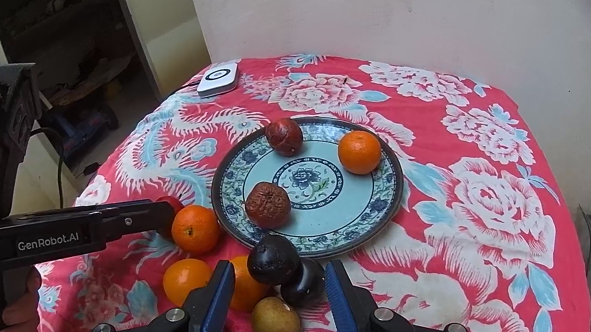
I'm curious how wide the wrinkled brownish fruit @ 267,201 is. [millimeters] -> 30 mm
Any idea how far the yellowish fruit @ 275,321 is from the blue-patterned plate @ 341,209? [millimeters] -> 94 mm
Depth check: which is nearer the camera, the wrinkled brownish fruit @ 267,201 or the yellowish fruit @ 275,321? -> the yellowish fruit
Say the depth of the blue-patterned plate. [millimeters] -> 179 mm
